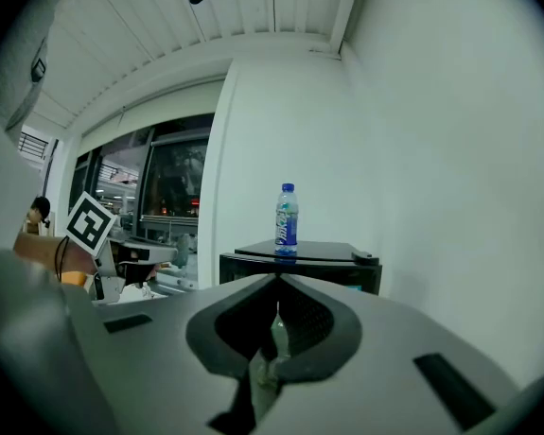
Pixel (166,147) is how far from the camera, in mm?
Somewhere near 1183 millimetres.
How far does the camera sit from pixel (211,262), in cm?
78.8 centimetres.
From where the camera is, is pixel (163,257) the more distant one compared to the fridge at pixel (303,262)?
no
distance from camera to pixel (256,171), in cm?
Its depth is about 79.5 centimetres.
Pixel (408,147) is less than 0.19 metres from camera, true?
no
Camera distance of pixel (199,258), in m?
The depth is 0.793 metres.
